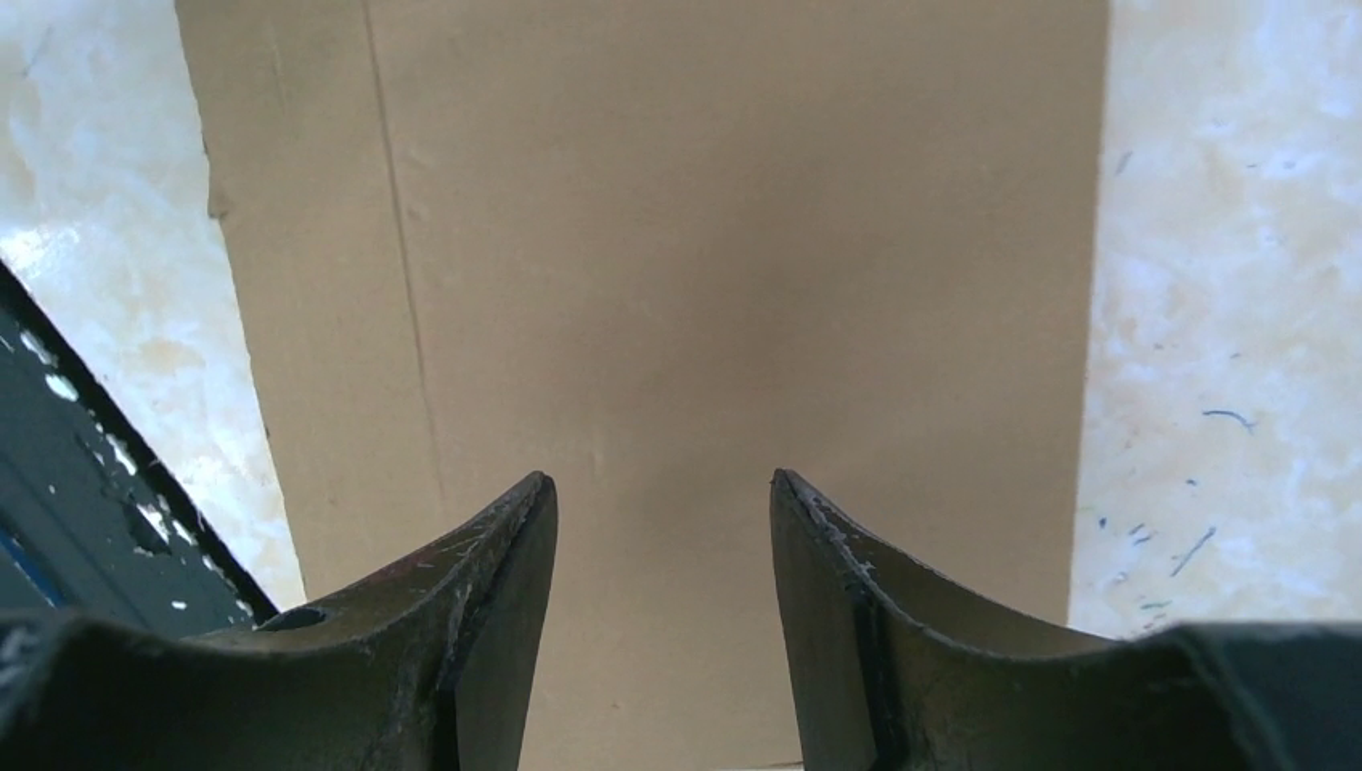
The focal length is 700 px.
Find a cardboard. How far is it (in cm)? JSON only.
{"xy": [659, 248], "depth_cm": 17.7}
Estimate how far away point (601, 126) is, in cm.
16.9
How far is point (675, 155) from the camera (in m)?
0.17
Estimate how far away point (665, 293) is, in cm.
17.9
